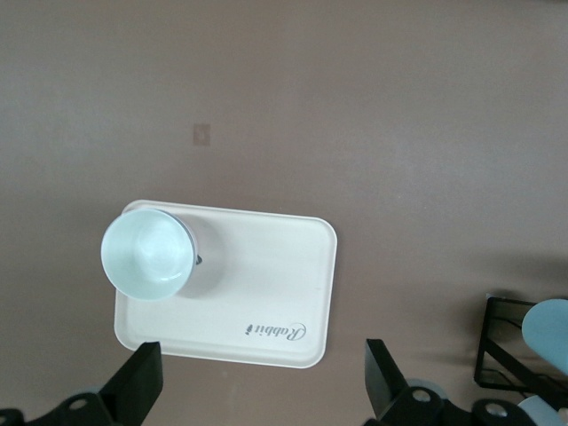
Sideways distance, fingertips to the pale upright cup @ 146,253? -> Maybe 7.3 inches left.
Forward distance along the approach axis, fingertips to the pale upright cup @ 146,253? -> Close to 12.2 inches.
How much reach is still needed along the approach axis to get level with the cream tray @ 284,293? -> 12.7 inches more.
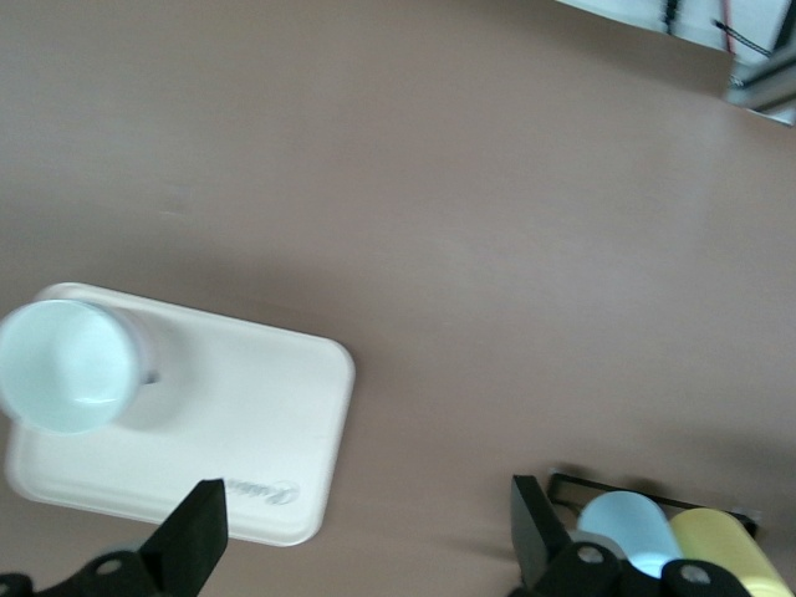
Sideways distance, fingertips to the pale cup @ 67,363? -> Maybe 12.1 inches left.
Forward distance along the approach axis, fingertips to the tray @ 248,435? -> Close to 12.3 inches.
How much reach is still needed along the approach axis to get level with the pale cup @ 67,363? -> 11.3 inches more.
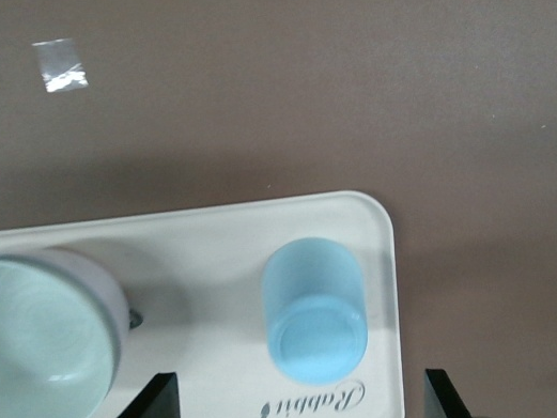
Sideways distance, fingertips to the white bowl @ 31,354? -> Maybe 7.7 inches left.
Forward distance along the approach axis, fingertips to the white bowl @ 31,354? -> Close to 4.6 inches.
